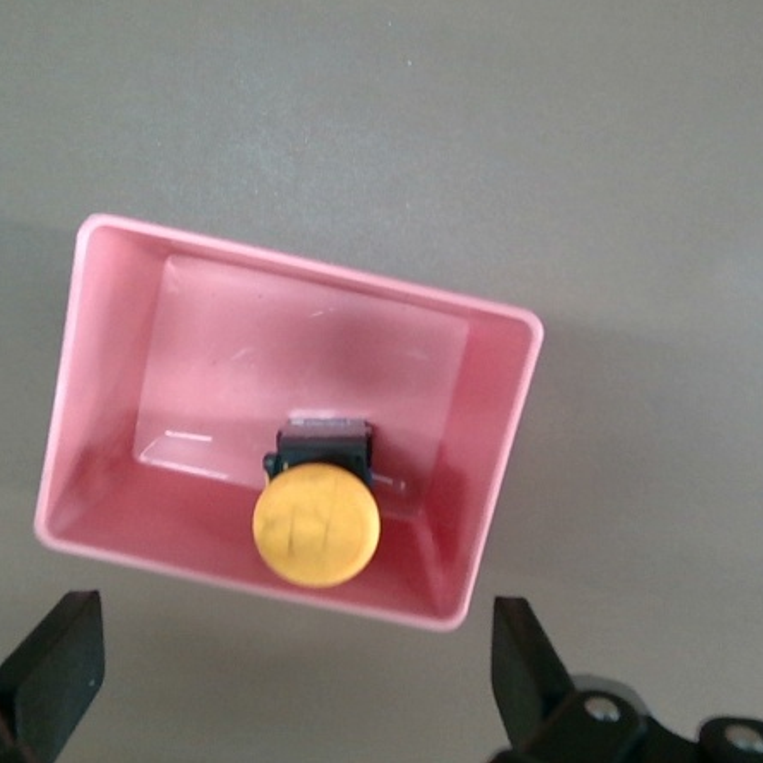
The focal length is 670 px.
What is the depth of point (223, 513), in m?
0.259
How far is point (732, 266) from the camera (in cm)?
26.9
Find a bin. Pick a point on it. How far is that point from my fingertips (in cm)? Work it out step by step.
Where the fingertips would meet: pixel (303, 612), depth ≈ 16.4 cm
Bin: pixel (103, 384), depth ≈ 23.2 cm
Ahead = object depth - fingertip depth = 23.2 - 16.4 = 6.8 cm
Right of the fingertips ≈ -7.5 cm
Down from the fingertips ≈ -5.5 cm
Total distance = sqrt(ahead^2 + right^2 + down^2) = sqrt(6.8^2 + (-7.5)^2 + (-5.5)^2) = 11.5 cm
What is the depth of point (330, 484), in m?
0.202
